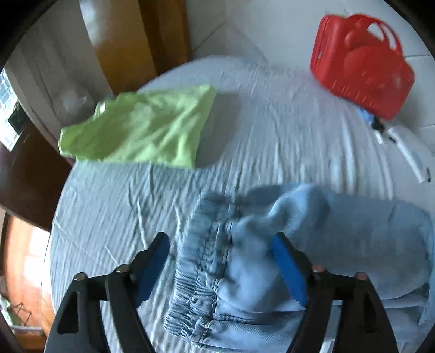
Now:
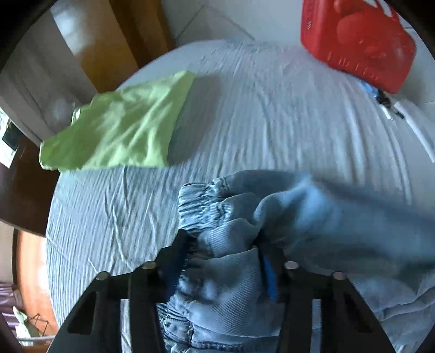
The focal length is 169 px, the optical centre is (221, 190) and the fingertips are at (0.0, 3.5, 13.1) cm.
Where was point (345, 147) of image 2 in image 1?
[340, 165]
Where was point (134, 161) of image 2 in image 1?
[164, 160]
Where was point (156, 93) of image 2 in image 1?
[184, 103]
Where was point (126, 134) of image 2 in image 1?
[156, 134]
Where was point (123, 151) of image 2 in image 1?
[152, 150]
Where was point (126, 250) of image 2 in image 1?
[149, 238]
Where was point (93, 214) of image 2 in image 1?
[114, 204]
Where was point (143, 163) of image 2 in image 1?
[172, 163]
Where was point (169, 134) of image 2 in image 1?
[197, 141]
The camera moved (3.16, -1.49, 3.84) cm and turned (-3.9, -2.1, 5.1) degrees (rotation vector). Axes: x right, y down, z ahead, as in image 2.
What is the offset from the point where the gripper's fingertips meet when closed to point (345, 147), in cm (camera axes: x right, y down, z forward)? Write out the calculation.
Match in image 1: (340, 165)
Lens distortion: too large to triangulate
Depth ≈ 16.5 cm
Right of the camera ≈ 15.6 cm
Down from the camera ≈ -5.5 cm
From the fingertips = (right, down, depth) - fingertips = (15.6, -5.5, 16.5) - (0.0, 3.5, 13.1) = (15.6, -9.0, 3.4) cm
Between the fingers? no
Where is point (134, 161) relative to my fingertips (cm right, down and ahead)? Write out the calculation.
Match in image 1: (164, 160)
Lens distortion: too large to triangulate
Depth ≈ 19.7 cm
Right of the camera ≈ -11.2 cm
Down from the camera ≈ -3.8 cm
From the fingertips = (right, down, depth) - fingertips = (-11.2, -3.8, 19.7) - (0.0, 3.5, 13.1) = (-11.2, -7.3, 6.6) cm
Between the fingers? no
